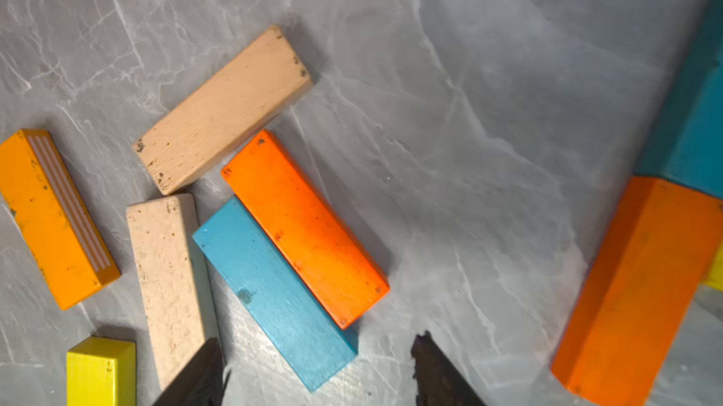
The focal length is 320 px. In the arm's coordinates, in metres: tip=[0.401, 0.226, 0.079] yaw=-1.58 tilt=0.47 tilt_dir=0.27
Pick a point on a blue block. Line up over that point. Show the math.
Blue block: at (312, 343)
Spot straight below the gripper: (337, 292)
Gap right in the picture ≈ -0.011 m
Gap up in the picture ≈ -0.023 m
Picture right, in the arm's axes = (cos(yaw), sin(yaw)) = (cos(-1.58), sin(-1.58)) = (-0.009, -1.000)
Picture up, in the arm's axes = (-sin(yaw), cos(yaw)) = (1.000, -0.009)
Move = gap right × picture right + gap up × picture up = -0.011 × (-0.009, -1.000) + (-0.023) × (1.000, -0.009) = (-0.023, 0.011) m
New position = tip + move = (0.401, 0.226) + (-0.023, 0.011) = (0.378, 0.237) m
Length of the move = √((-0.023)² + 0.011²) = 0.025 m
Lined up already (within 0.02 m)? 0.025 ≥ 0.02, so no
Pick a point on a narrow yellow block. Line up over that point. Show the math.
Narrow yellow block: at (100, 359)
Spot straight below the gripper: (337, 292)
Gap right in the picture ≈ -0.123 m
Gap up in the picture ≈ -0.040 m
Picture right, in the arm's axes = (cos(yaw), sin(yaw)) = (cos(-1.58), sin(-1.58)) = (-0.009, -1.000)
Picture up, in the arm's axes = (-sin(yaw), cos(yaw)) = (1.000, -0.009)
Move = gap right × picture right + gap up × picture up = -0.123 × (-0.009, -1.000) + (-0.040) × (1.000, -0.009) = (-0.039, 0.123) m
New position = tip + move = (0.401, 0.226) + (-0.039, 0.123) = (0.362, 0.349) m
Length of the move = √((-0.039)² + 0.123²) = 0.129 m
Lined up already (within 0.02 m)? 0.129 ≥ 0.02, so no
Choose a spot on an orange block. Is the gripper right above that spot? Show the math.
Orange block: at (668, 222)
Spot straight below the gripper: (337, 292)
Gap right in the picture ≈ 0.133 m
Gap up in the picture ≈ 0.034 m
Picture right, in the arm's axes = (cos(yaw), sin(yaw)) = (cos(-1.58), sin(-1.58)) = (-0.009, -1.000)
Picture up, in the arm's axes = (-sin(yaw), cos(yaw)) = (1.000, -0.009)
Move = gap right × picture right + gap up × picture up = 0.133 × (-0.009, -1.000) + 0.034 × (1.000, -0.009) = (0.033, -0.133) m
New position = tip + move = (0.401, 0.226) + (0.033, -0.133) = (0.434, 0.093) m
Length of the move = √(0.033² + (-0.133)²) = 0.137 m
Lined up (within 0.02 m)? 0.137 ≥ 0.02, so no
